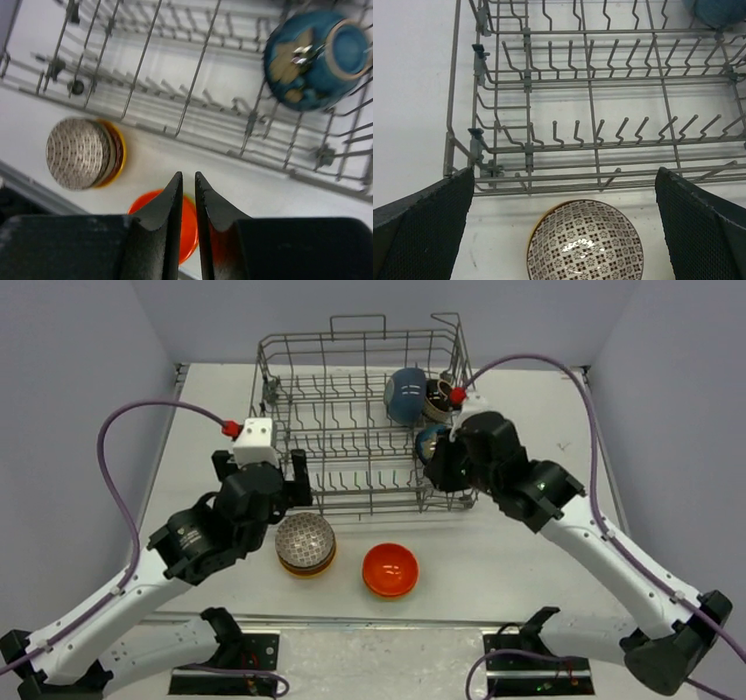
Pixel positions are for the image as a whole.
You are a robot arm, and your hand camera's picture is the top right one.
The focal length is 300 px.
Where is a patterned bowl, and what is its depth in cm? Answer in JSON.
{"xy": [586, 265], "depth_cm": 34.0}
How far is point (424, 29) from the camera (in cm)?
48.6
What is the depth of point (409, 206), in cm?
9.3
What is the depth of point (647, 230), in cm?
40.5
